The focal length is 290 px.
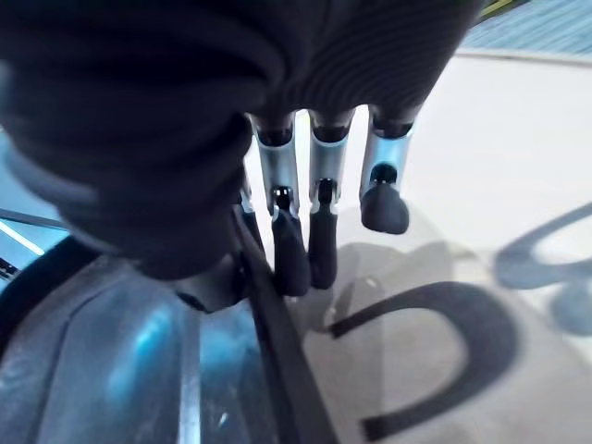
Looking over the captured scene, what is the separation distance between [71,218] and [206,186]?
0.031 metres

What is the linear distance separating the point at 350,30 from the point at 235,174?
0.127ft

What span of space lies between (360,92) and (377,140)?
0.035 m

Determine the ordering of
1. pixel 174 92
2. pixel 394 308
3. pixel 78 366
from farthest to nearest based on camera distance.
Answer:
pixel 394 308, pixel 78 366, pixel 174 92

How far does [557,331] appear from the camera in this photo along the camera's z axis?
122mm

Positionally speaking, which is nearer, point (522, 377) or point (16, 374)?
point (522, 377)

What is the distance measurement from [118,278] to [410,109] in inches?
6.27

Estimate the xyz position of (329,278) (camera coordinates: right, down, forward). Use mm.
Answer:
(26, 23, 157)

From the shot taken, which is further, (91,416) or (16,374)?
(16,374)

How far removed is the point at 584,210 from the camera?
14.5cm

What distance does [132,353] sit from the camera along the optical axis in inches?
4.96

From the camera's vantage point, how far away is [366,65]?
6.7 cm

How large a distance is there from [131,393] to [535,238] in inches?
7.94

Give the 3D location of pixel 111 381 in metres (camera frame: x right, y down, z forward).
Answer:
(-0.071, 0.060, 0.122)

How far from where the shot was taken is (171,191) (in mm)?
63

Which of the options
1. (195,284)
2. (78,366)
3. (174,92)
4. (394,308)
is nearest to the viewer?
(174,92)

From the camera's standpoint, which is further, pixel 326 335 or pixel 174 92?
pixel 326 335

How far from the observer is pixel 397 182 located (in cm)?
11.7

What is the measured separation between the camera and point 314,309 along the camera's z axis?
17.4 centimetres

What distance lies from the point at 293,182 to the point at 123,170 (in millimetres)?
70

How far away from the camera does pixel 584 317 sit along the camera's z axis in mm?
120

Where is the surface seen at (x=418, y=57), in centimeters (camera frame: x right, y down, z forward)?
(3.0, -4.0, 6.5)

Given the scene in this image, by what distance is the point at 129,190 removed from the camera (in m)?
0.060
